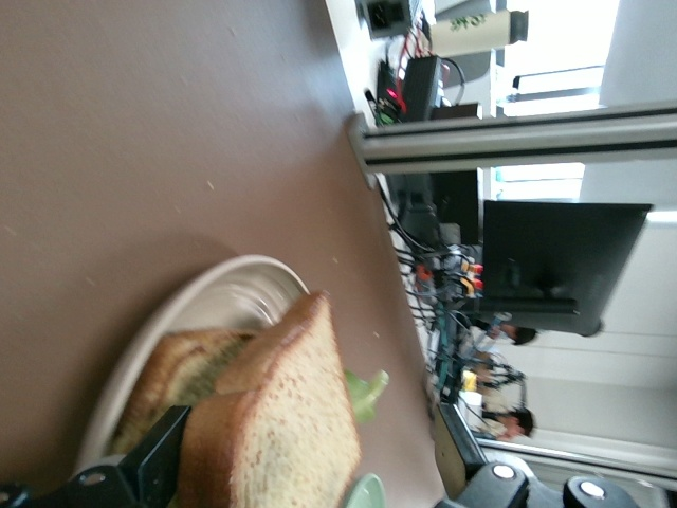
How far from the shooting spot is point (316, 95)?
0.36m

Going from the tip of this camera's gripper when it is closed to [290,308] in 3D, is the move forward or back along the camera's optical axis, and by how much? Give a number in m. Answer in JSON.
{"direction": "forward", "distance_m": 0.070}

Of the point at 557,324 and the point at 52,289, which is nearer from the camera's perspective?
the point at 52,289

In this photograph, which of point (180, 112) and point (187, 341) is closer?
point (187, 341)

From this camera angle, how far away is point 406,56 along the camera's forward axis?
0.69m

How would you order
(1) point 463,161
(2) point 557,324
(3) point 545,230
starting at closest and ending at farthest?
(1) point 463,161 → (3) point 545,230 → (2) point 557,324

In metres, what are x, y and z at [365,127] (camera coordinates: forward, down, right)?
(0.453, -0.145, 0.025)

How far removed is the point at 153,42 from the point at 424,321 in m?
0.75

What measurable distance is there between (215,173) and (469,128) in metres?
0.29

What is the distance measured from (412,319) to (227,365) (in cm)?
62.0

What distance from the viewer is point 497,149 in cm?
40.6

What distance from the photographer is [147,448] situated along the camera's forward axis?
0.390ft

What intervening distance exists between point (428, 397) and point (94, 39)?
986mm

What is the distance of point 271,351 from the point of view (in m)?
0.18

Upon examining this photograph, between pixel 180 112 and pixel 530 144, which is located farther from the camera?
pixel 530 144

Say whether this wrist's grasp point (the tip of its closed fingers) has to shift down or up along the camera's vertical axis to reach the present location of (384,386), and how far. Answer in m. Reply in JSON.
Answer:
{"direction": "down", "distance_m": 0.124}

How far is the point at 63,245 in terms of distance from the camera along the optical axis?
0.493 feet

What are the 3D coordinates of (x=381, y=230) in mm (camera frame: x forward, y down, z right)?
(559, -39, 53)

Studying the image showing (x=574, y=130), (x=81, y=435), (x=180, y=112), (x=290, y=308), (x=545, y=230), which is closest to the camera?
(x=81, y=435)

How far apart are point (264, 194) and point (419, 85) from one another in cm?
44.2

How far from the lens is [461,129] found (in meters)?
0.42

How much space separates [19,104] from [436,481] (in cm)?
128.1

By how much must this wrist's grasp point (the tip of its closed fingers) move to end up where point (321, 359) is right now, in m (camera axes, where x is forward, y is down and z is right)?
(0.058, -0.008, -0.001)

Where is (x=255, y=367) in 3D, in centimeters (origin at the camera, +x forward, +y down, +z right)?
(17.0, 4.6, -3.6)

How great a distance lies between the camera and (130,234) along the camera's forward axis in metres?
0.18

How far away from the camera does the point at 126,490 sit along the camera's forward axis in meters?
0.10

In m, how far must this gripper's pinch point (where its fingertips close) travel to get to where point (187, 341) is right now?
0.06
